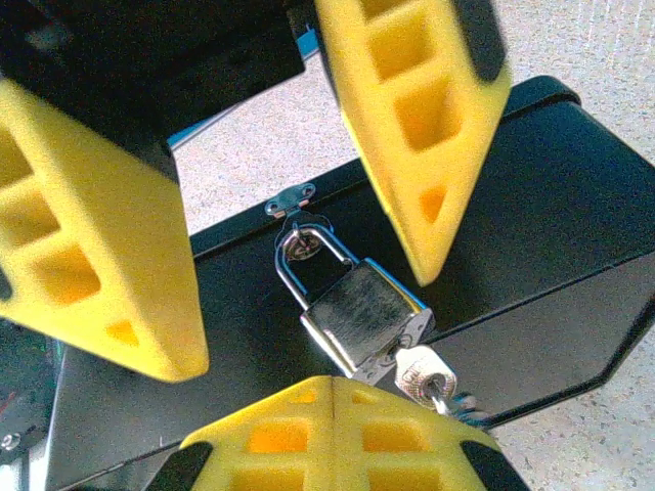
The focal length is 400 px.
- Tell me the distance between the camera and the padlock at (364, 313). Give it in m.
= 0.113
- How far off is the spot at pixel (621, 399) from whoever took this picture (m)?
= 0.237
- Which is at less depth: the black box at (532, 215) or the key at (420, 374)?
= key
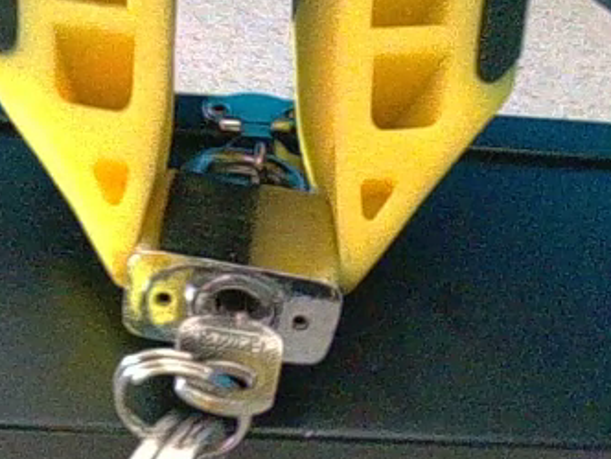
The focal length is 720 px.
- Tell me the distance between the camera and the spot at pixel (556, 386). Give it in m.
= 0.124
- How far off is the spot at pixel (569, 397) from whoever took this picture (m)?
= 0.123
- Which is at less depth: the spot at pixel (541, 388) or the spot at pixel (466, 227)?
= spot at pixel (541, 388)
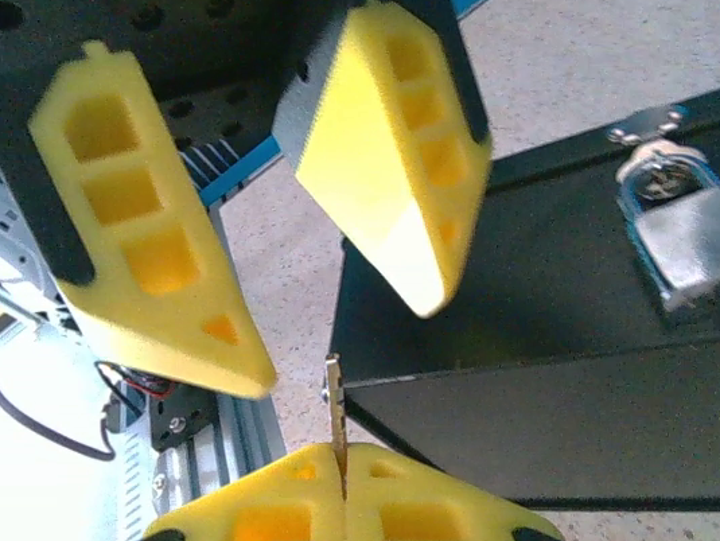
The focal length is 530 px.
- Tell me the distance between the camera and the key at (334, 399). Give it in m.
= 0.096
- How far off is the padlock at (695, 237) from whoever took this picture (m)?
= 0.132
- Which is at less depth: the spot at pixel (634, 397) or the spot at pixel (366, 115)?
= spot at pixel (366, 115)
